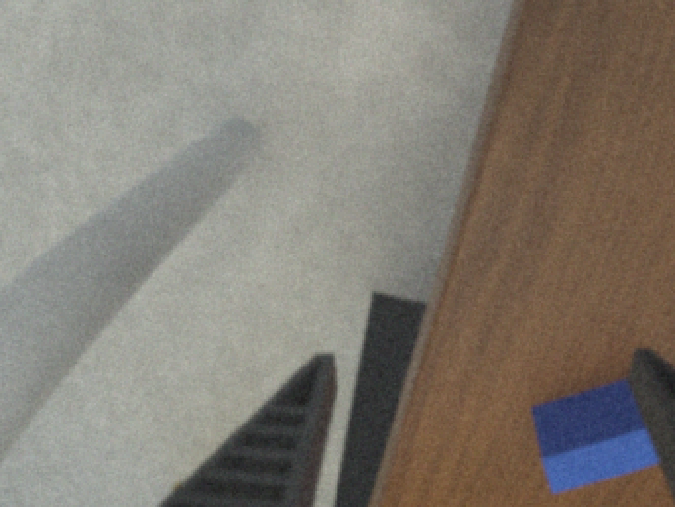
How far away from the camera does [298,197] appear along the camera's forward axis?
3.206ft

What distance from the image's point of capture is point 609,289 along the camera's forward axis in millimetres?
189

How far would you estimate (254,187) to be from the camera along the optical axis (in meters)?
0.982

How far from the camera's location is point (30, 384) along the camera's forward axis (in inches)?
14.54

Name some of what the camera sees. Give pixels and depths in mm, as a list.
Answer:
- block [591, 437]: 187 mm

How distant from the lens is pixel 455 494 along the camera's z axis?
24.3 cm

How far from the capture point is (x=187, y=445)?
1.286 meters

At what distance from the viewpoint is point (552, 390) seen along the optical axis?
0.211 meters
